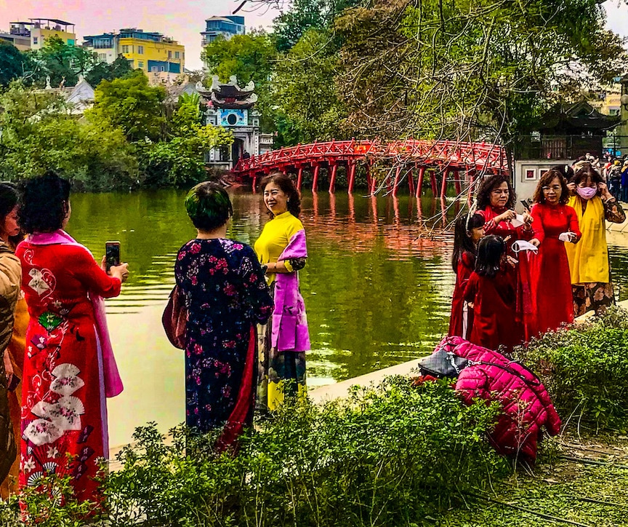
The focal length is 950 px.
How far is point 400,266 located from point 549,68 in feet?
18.7

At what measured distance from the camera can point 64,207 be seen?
3.61 metres

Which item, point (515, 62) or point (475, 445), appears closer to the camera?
point (475, 445)

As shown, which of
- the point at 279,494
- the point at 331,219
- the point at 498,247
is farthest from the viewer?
the point at 331,219

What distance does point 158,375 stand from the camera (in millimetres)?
7438

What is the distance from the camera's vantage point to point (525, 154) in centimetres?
2295

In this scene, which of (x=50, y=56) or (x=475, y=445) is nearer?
(x=475, y=445)

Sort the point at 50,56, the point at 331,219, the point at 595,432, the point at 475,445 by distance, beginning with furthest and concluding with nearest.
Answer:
the point at 50,56, the point at 331,219, the point at 595,432, the point at 475,445

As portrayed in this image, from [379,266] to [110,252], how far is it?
1079 centimetres

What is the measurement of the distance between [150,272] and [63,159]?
22.9 m

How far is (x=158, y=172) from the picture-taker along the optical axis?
127 ft

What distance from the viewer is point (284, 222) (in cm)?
518

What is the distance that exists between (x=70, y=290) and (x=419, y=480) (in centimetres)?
151

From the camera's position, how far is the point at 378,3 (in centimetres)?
1051

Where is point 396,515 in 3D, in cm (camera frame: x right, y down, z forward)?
(31, 94, 355)

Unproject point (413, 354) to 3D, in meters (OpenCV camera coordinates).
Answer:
(0.86, 0.78, 8.18)

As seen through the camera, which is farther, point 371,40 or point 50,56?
point 50,56

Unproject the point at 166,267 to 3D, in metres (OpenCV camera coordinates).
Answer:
(-2.27, 0.06, 14.60)

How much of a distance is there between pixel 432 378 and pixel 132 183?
34.6 m

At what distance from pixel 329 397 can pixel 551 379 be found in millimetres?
1340

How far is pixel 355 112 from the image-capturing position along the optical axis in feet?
37.8

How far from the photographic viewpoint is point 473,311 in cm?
565

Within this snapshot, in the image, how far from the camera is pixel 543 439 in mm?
4324
